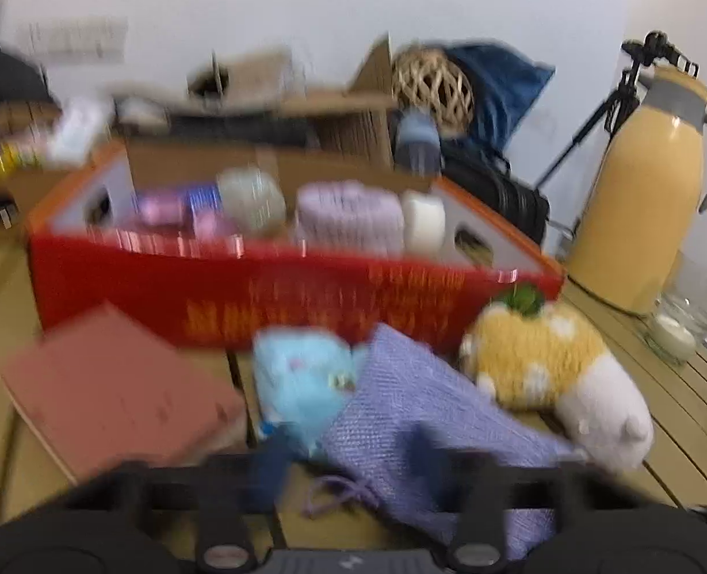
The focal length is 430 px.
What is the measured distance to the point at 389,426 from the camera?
149 millimetres

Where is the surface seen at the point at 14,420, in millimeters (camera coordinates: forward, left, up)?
(150, 162, -59)

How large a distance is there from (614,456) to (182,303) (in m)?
0.246

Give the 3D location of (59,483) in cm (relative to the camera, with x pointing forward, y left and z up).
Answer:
(13.2, 12.2, -7.8)

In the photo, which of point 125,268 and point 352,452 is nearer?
point 352,452

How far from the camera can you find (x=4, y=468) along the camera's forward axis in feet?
0.417

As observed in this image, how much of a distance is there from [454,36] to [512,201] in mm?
649

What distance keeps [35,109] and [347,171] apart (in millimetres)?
482

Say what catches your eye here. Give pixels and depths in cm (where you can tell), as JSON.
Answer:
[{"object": "light blue soft toy", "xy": [301, 386], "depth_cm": 16.5}, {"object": "pouch", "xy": [425, 420]}, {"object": "pink sponge block", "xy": [120, 397], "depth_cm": 14.3}]

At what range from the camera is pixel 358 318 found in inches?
9.39

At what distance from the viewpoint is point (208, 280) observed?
0.663 ft

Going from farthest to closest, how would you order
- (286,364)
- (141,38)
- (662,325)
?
1. (141,38)
2. (662,325)
3. (286,364)

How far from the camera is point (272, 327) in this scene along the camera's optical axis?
8.95 inches

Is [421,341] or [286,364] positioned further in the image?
[421,341]

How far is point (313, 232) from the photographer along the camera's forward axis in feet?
1.091

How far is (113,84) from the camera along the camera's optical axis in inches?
28.56

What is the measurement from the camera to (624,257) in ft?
1.407

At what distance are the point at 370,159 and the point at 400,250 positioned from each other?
26.7 centimetres
